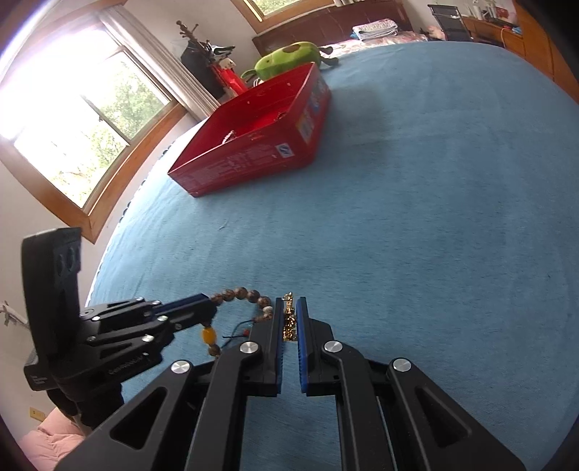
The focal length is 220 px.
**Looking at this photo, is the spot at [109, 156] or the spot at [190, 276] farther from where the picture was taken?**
spot at [109, 156]

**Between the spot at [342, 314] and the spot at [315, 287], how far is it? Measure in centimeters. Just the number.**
3.2

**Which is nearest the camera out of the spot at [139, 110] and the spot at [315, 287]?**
spot at [315, 287]

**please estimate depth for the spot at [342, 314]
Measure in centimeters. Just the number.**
14.9

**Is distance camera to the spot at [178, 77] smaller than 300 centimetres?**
yes

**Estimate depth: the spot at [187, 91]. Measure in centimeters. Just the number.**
151.6

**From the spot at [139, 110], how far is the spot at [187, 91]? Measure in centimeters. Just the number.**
47.8

